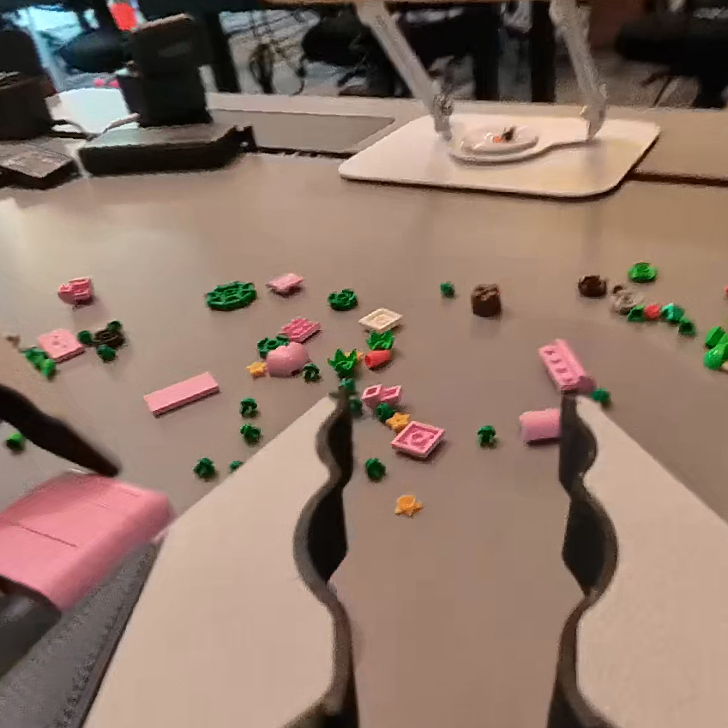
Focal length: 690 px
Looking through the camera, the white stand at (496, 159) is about fifty-four centimetres away.
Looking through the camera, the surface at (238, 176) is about sixty-two centimetres away.
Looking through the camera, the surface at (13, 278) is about fifty-one centimetres away.
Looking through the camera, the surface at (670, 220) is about forty-two centimetres away.
